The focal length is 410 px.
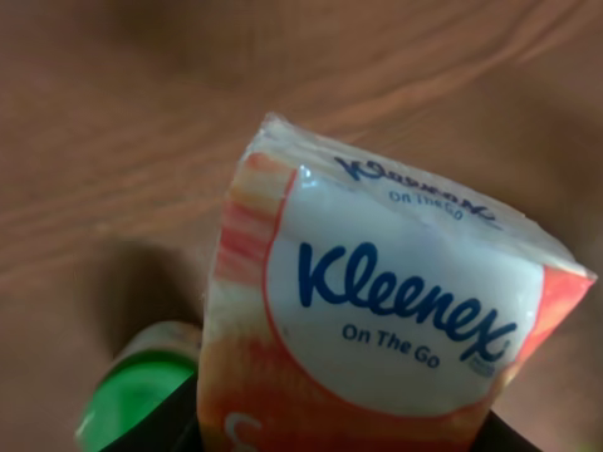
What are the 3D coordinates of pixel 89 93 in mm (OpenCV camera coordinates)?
(-138, -87, 271)

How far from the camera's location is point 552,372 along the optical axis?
341 millimetres

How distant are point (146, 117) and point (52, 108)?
0.189ft

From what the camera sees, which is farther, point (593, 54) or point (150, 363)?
point (593, 54)

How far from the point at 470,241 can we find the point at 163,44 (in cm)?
27.6

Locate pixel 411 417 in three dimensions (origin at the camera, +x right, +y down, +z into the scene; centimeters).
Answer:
(1.8, 3.1, 6.4)

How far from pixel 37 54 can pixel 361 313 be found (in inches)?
11.69

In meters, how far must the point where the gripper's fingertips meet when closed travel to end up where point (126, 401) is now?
0.150

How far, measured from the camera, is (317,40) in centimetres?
29.4

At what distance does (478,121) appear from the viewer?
1.043 feet

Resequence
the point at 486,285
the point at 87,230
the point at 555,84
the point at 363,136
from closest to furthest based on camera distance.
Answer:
the point at 486,285 → the point at 87,230 → the point at 363,136 → the point at 555,84

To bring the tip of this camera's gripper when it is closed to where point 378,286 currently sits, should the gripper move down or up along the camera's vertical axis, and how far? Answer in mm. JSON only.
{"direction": "up", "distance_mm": 25}

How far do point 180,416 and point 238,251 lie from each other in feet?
0.093

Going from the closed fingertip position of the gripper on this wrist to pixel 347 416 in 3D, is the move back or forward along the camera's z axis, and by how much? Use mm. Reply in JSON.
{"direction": "back", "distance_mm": 30}

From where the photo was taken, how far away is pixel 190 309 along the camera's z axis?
0.288m

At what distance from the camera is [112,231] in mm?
277

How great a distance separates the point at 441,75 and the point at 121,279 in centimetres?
27.8

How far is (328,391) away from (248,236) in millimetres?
28

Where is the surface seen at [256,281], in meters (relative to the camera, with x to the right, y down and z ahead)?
(-0.007, 0.009, 0.063)

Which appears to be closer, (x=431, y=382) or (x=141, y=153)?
(x=431, y=382)

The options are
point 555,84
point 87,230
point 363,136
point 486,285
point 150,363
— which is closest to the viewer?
point 486,285

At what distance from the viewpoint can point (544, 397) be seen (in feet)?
1.118

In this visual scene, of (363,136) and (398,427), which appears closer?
(398,427)

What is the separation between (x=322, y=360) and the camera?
63 mm

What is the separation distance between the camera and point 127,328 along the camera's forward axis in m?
0.282

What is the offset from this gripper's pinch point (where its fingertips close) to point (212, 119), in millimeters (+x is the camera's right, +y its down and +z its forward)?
(-64, -107, 189)

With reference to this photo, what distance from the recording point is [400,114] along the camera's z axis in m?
0.307
